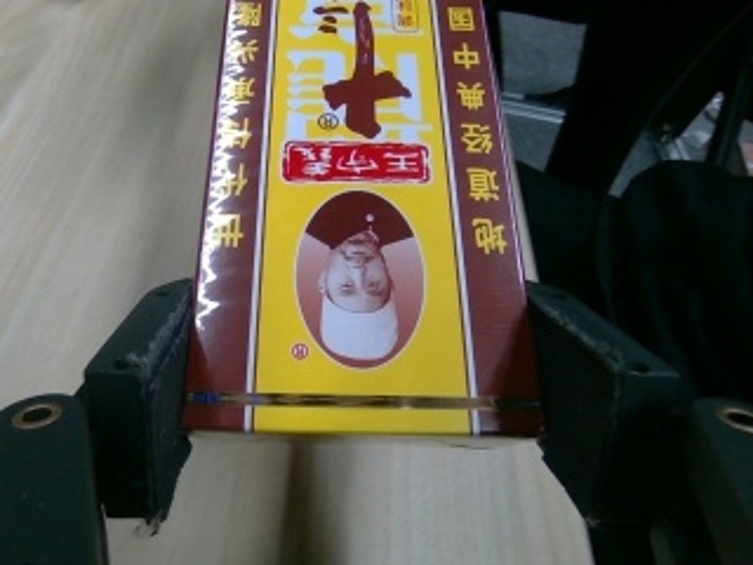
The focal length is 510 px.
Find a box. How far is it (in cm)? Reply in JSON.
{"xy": [361, 323], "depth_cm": 7.9}
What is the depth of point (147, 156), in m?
0.215
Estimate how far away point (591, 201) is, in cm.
33.9
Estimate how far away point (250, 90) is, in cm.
9.7
